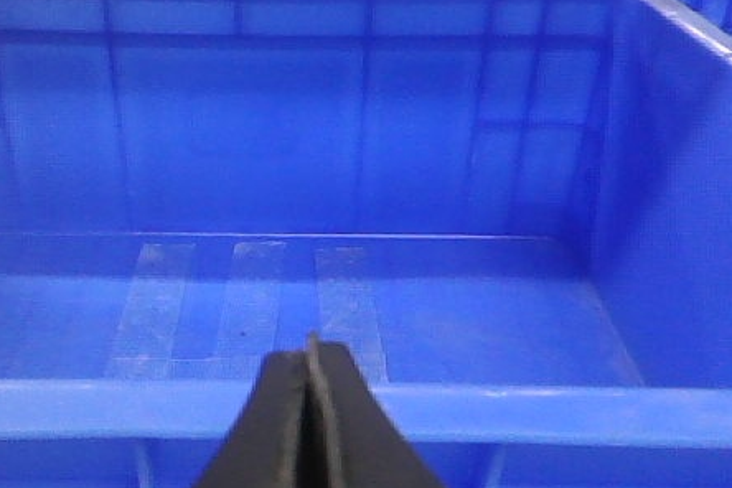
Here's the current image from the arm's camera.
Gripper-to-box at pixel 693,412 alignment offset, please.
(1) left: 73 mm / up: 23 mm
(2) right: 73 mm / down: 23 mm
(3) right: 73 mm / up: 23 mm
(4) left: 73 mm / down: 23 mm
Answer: (2)
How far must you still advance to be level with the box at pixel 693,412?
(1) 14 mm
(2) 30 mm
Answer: (2)
